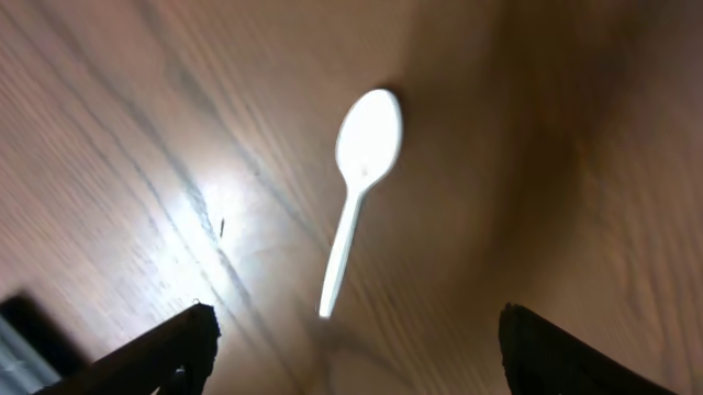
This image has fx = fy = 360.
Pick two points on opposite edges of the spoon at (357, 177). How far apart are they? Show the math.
True span ≈ 16.1 cm
Edges: (319, 307), (384, 90)
Span in the image = sqrt((384 - 319)^2 + (307 - 90)^2) = 227 px
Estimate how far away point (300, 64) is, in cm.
22.6
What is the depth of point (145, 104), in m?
0.228
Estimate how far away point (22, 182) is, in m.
0.236
